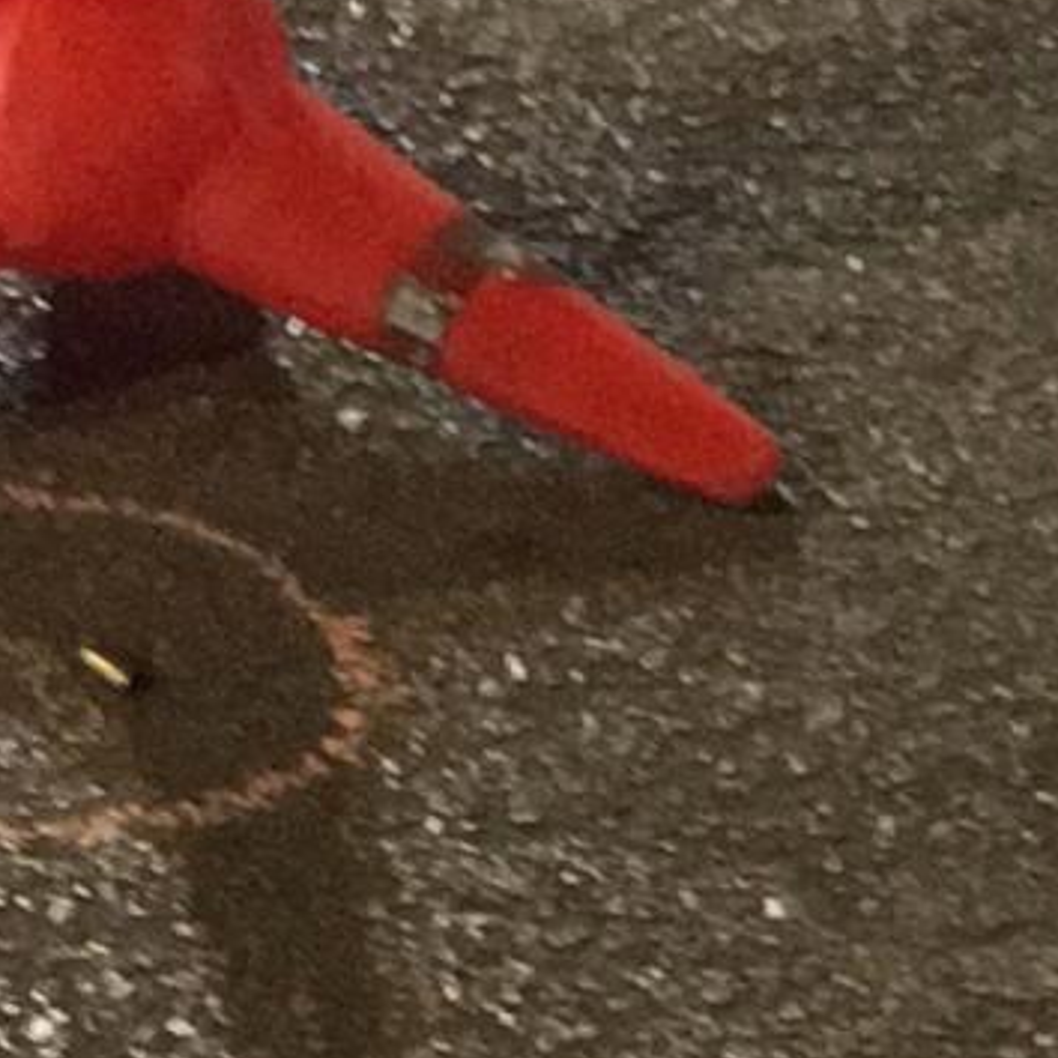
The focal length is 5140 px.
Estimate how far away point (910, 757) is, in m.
1.457
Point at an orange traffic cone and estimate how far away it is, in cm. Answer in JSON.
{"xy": [82, 115], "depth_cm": 146.1}
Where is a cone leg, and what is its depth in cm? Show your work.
Pixel: (452, 300)
Edge pixels: (213, 168), (769, 479)
Span in the image = √((769 − 213)² + (479 − 168)²) = 637 px
Physical span ≈ 18.5 cm
Depth = focal length × physical span ÷ span in the image = 5140 × 18.5 ÷ 637 = 149.3 cm
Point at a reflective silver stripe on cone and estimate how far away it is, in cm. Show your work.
Pixel: (446, 285)
Edge pixels: (390, 339), (509, 237)
Span in the image = √((509 − 390)² + (339 − 237)²) = 157 px
Physical span ≈ 4.6 cm
Depth = focal length × physical span ÷ span in the image = 5140 × 4.6 ÷ 157 = 150.6 cm
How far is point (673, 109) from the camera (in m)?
1.654
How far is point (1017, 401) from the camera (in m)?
1.559
